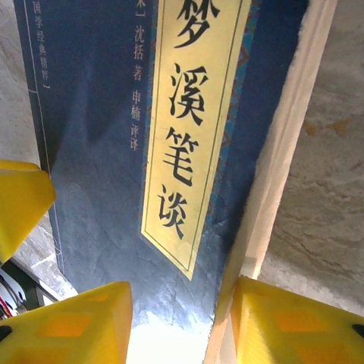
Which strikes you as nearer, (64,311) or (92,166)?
(64,311)

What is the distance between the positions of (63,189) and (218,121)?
0.109 m

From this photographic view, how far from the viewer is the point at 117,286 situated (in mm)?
85

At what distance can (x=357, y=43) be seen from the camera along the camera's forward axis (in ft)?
0.230

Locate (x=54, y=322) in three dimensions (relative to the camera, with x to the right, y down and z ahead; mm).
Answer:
(-30, 34, 70)

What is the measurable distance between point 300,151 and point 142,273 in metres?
0.090

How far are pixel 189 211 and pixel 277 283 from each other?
0.141 feet

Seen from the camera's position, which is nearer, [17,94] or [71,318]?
[71,318]

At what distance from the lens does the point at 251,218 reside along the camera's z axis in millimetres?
89

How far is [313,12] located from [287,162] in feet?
0.128

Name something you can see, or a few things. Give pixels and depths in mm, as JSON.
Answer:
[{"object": "cover", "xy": [101, 113], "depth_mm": 118}]

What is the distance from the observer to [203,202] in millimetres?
93

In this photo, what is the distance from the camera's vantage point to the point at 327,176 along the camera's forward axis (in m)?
0.085

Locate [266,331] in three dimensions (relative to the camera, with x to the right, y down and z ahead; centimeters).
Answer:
(1.8, 3.1, 6.2)

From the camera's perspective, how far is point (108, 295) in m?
0.079

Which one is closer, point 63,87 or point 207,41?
point 207,41

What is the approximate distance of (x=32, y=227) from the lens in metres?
0.123

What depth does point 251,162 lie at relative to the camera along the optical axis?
7.9 cm
